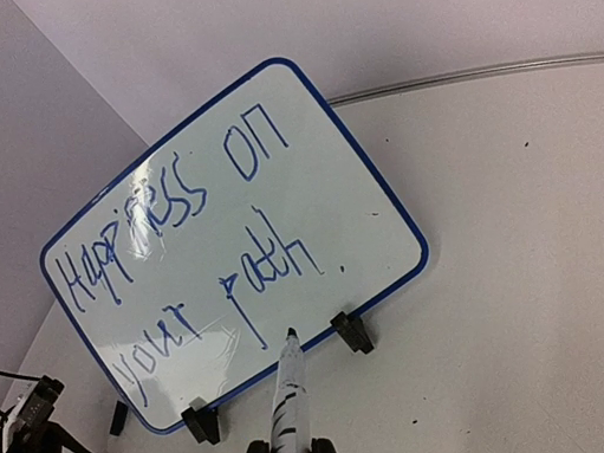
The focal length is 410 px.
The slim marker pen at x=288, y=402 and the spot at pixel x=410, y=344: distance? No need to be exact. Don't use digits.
nine inches
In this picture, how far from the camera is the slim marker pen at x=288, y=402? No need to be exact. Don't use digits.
four inches
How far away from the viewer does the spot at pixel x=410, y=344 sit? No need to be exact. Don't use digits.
twelve inches
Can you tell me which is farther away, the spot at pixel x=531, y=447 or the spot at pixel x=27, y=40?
the spot at pixel x=27, y=40
